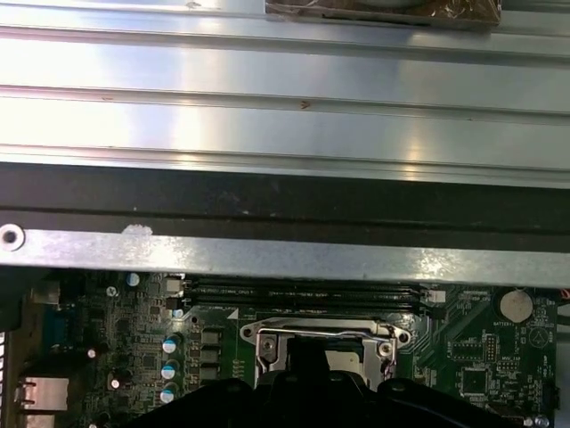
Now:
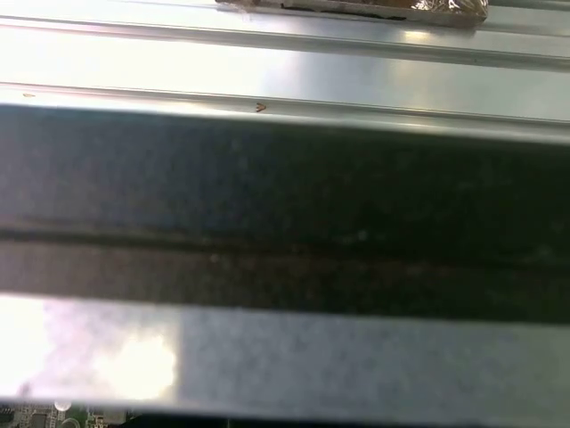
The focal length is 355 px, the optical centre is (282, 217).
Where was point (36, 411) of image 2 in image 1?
[143, 354]
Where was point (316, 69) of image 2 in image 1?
[352, 72]
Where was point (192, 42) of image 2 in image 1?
[246, 49]
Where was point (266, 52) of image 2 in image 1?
[309, 57]
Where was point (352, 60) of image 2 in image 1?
[383, 62]
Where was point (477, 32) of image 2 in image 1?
[492, 35]
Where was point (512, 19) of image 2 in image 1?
[522, 22]
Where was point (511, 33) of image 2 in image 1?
[521, 35]
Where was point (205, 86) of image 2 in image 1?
[258, 88]
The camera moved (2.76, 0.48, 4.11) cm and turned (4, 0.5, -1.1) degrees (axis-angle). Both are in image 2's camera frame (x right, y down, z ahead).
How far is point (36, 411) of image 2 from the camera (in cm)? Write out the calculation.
Match in image 1: (143, 354)
Lens distortion: small
With the camera's turn undone = (143, 354) rotated by (-4, -0.5, 1.1) degrees = (132, 381)
Disparity in x = 132 - 36 = 96 px
Pixels from centre = 132 - 282 = -150 px
Depth = (focal length * move right - pixels from centre * move ahead) / disparity = (355 * 2.76 - (-150) * 4.11) / 96 = (979.8 - (-616.5)) / 96 = 1596.3 / 96 = 16.6 cm
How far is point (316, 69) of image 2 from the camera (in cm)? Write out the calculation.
Match in image 1: (352, 72)
Lens distortion: small
With the camera's turn undone = (352, 72) rotated by (-4, -0.5, 1.1) degrees = (350, 102)
Disparity in x = 350 - 316 = 34 px
Pixels from centre = 350 - 282 = 68 px
Depth = (focal length * move right - pixels from centre * move ahead) / disparity = (355 * 2.76 - 68 * 4.11) / 34 = (979.8 - 279.48) / 34 = 700.32 / 34 = 20.6 cm
